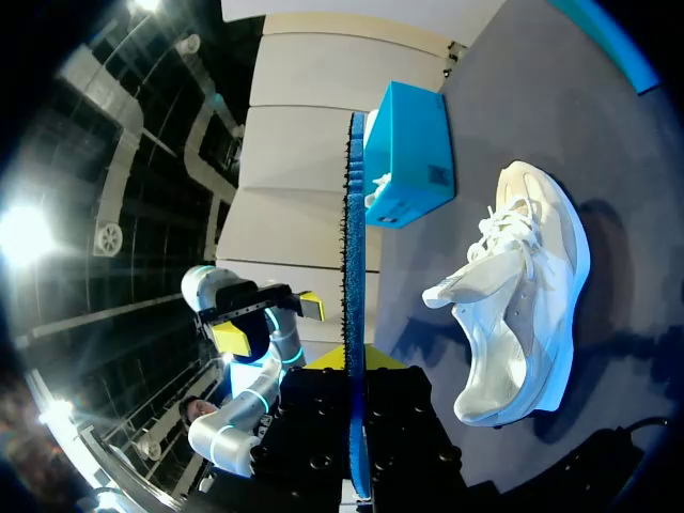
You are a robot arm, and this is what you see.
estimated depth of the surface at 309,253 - 170 centimeters
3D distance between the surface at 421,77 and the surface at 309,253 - 198 centimeters
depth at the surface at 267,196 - 183 centimeters
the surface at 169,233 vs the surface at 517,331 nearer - the surface at 517,331
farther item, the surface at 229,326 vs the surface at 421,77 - the surface at 421,77
